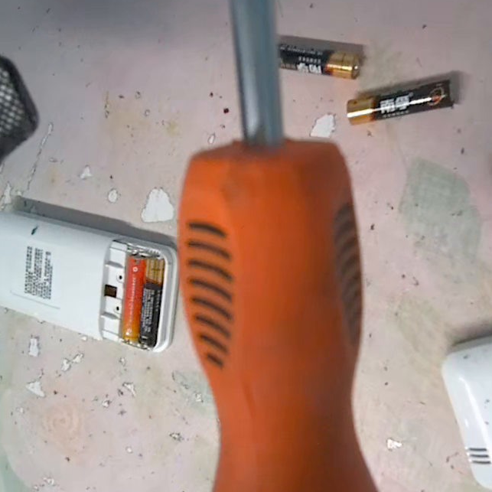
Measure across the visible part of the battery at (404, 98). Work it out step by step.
True span ~ 4.4 cm
Edge pixels: (347, 109), (455, 89)
Span in the image = sqrt((455 - 347)**2 + (109 - 89)**2) = 110 px
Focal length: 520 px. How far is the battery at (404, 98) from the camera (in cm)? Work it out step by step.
Distance from the camera = focal length * true span / span in the image = 520 * 4.4 / 110 = 20.8 cm
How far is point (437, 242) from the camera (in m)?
0.220
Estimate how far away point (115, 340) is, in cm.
29.7
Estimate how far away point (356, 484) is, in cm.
6.4
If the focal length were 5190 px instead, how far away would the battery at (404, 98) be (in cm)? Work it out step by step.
Distance from the camera = focal length * true span / span in the image = 5190 * 4.4 / 110 = 207.6 cm
